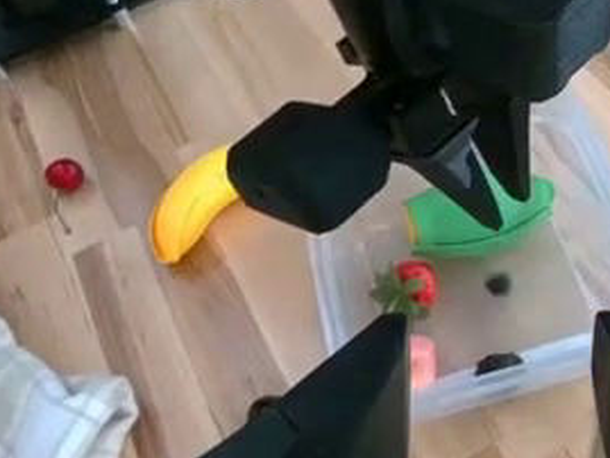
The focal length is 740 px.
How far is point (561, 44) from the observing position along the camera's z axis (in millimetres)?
241

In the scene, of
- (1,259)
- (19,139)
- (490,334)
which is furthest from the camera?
(19,139)

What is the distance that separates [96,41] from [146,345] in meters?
0.289

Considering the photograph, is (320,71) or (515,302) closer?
(515,302)

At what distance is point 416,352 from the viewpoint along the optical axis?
402 mm

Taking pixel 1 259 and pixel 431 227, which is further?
pixel 1 259

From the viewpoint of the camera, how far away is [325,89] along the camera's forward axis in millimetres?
548

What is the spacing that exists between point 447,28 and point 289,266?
0.237m

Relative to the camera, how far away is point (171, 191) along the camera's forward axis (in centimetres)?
48.9

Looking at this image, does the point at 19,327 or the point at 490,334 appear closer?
the point at 490,334

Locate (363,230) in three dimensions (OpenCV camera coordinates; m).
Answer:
(0.039, 0.001, 0.468)

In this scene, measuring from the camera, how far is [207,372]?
17.39 inches

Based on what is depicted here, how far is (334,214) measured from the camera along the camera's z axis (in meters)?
0.276

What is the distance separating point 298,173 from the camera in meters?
0.270

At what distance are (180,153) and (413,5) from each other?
0.308 metres

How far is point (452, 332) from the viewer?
0.417 metres

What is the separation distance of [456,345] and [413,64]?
19.7cm

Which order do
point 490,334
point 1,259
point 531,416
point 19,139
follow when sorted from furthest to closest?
point 19,139, point 1,259, point 490,334, point 531,416

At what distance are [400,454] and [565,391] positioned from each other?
0.322m

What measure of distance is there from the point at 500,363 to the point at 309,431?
338mm

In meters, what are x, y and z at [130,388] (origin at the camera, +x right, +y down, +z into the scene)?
(-0.093, 0.087, 0.428)

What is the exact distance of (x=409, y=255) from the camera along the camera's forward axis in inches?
17.72

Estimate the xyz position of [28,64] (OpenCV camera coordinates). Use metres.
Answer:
(-0.217, -0.132, 0.635)
